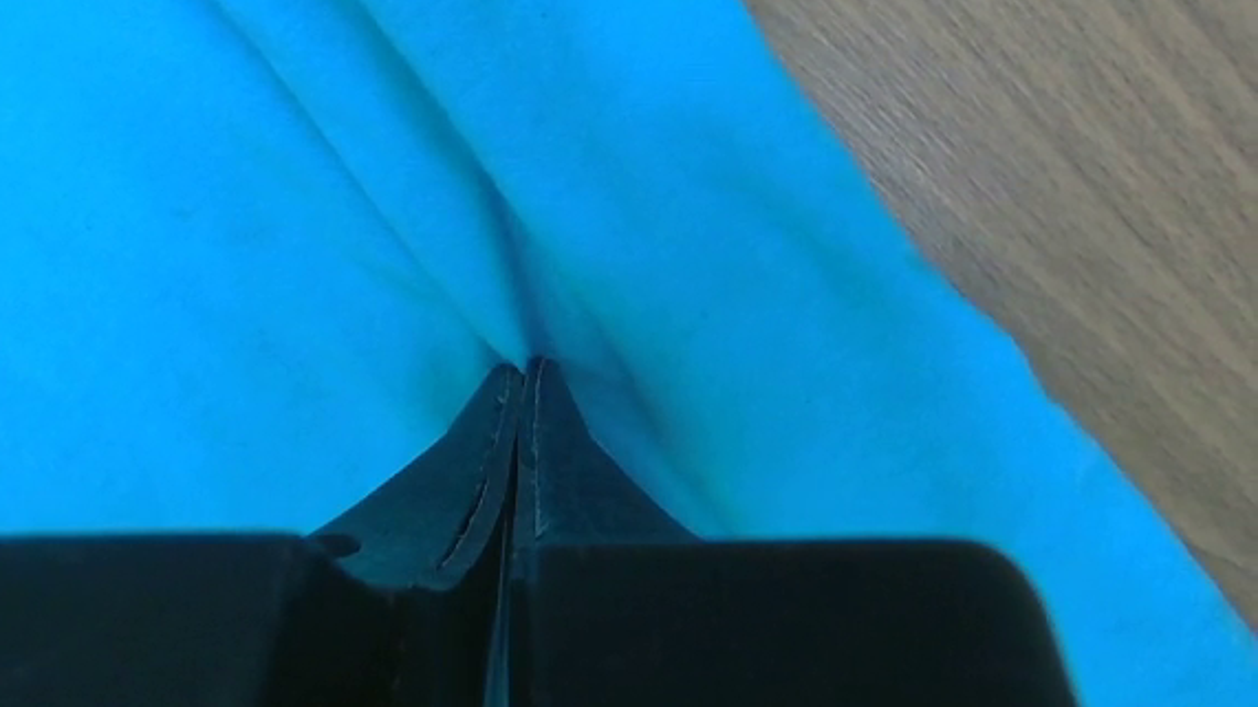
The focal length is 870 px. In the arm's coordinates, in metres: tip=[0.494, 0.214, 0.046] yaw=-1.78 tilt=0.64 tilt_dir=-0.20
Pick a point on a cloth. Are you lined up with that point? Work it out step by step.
Cloth: at (300, 80)
Where the gripper would land, going straight down: (528, 370)
Offset right in the picture ≈ -0.033 m
Offset up in the picture ≈ 0.051 m
Picture right, in the arm's axes = (cos(yaw), sin(yaw)) = (cos(-1.78), sin(-1.78)) = (-0.208, -0.978)
Picture up, in the arm's axes = (-sin(yaw), cos(yaw)) = (0.978, -0.208)
Move = offset right * picture right + offset up * picture up = -0.033 * (-0.208, -0.978) + 0.051 * (0.978, -0.208) = (0.057, 0.022) m
Goal = tip + move = (0.494, 0.214) + (0.057, 0.022) = (0.551, 0.236) m
Distance to move = sqrt(0.057^2 + 0.022^2) = 0.061 m
Lined up (within 0.02 m)? 0.061 >= 0.02, so no
